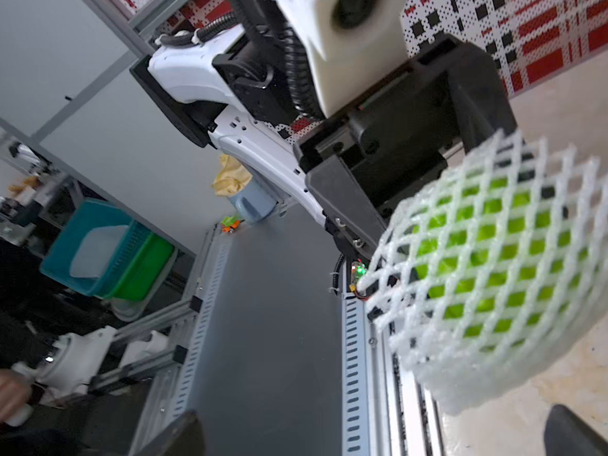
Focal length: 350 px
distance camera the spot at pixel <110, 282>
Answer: 46.9 inches
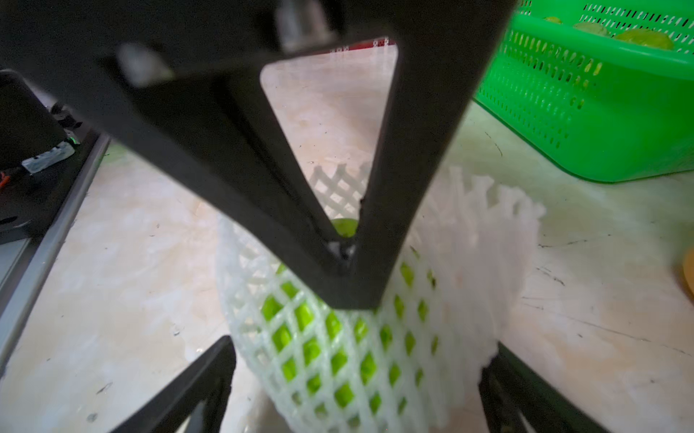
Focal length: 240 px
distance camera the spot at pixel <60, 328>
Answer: 5.2 inches
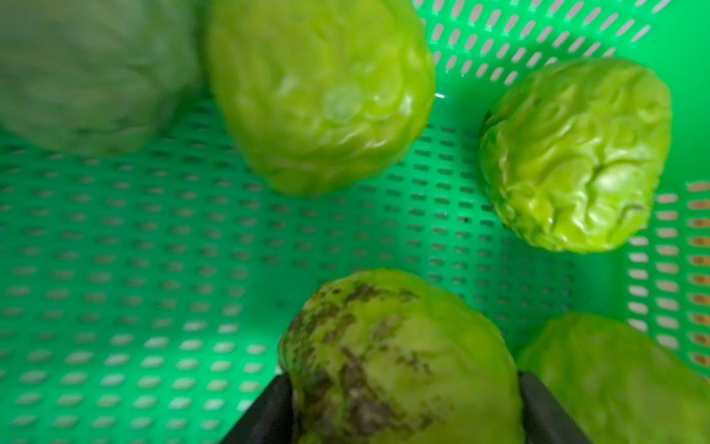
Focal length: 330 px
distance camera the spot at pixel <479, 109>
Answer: 6.0 inches
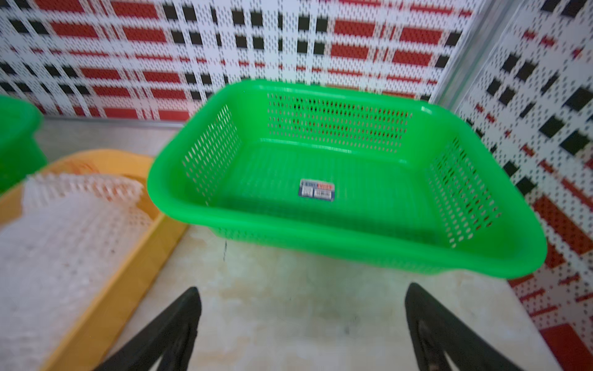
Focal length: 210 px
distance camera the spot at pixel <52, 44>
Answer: 14.5 inches
